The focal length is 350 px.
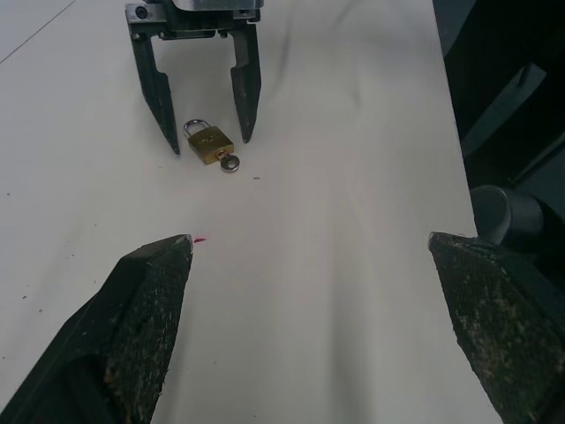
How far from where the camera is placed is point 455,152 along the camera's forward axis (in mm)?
251

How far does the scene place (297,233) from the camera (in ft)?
0.673

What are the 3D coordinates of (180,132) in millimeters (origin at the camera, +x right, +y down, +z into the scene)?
(-72, -58, 247)

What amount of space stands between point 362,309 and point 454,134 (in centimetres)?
16.3

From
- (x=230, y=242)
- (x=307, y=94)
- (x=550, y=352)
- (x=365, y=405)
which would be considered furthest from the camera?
(x=307, y=94)

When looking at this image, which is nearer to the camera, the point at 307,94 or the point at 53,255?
the point at 53,255

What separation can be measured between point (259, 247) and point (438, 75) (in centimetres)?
23.1

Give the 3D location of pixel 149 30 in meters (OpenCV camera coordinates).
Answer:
(-0.076, -0.105, 0.196)

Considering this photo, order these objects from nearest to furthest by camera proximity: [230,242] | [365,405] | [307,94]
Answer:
[365,405]
[230,242]
[307,94]

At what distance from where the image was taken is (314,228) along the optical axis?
20.8 cm

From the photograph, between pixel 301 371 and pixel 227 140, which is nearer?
pixel 301 371

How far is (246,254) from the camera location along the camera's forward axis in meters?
0.196

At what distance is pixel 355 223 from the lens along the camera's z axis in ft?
0.691

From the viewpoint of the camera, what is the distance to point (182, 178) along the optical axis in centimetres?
22.5

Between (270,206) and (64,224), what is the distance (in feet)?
0.401

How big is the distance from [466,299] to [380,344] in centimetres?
9.9

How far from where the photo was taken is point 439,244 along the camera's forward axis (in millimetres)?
97

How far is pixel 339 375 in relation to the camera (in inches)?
6.38

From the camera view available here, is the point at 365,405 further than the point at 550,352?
Yes

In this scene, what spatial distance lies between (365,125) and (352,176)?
0.174ft

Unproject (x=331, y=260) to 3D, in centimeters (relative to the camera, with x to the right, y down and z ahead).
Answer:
(2.8, 2.6, 19.6)

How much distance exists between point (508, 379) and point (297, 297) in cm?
12.2

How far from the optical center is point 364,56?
31.4 cm
